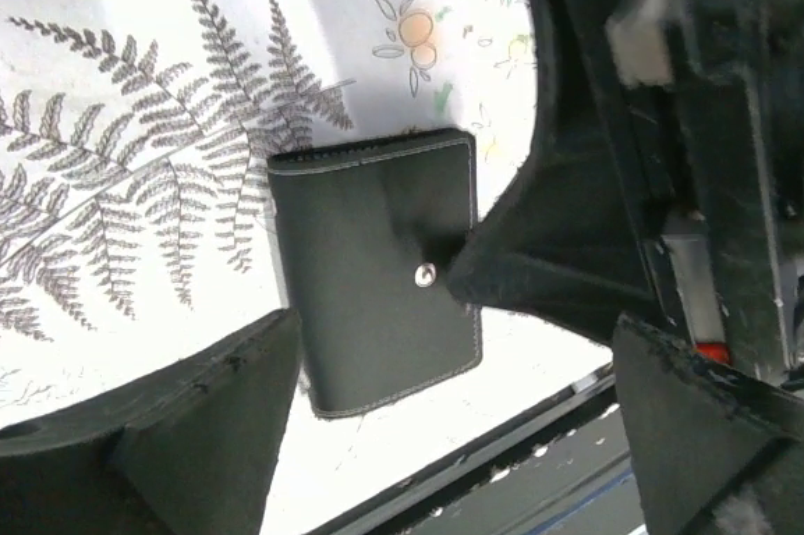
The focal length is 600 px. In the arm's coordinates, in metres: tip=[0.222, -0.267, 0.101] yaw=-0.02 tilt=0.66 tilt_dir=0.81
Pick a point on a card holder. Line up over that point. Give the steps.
Card holder: pixel (372, 198)
Spot straight below the gripper: (355, 227)
Offset right in the image ~ 0.007 m
Offset up in the image ~ 0.009 m
Image right, in the arm's axes = (cos(yaw), sin(yaw)) = (cos(-0.02), sin(-0.02)) = (1.000, -0.020)
Image up, in the arm's axes = (-sin(yaw), cos(yaw)) = (0.020, 1.000)
Move = offset right * image right + offset up * image up = 0.007 * (1.000, -0.020) + 0.009 * (0.020, 1.000) = (0.007, 0.009) m
Goal = tip + move = (0.222, -0.267) + (0.007, 0.009) = (0.229, -0.258) m
Length of the move = sqrt(0.007**2 + 0.009**2) = 0.011 m
Lined up before moving (within 0.02 m)? 0.011 < 0.02, so yes
